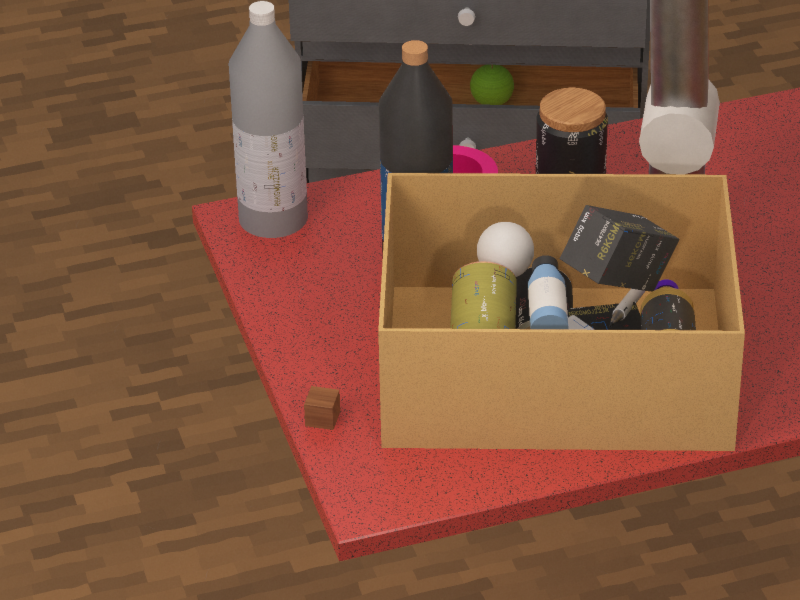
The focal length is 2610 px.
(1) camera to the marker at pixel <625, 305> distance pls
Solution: 3.02 m
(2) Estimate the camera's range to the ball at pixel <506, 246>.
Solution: 3.00 m
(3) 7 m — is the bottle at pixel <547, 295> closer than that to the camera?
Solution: yes
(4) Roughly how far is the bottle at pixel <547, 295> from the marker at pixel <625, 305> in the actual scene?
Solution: 0.14 m
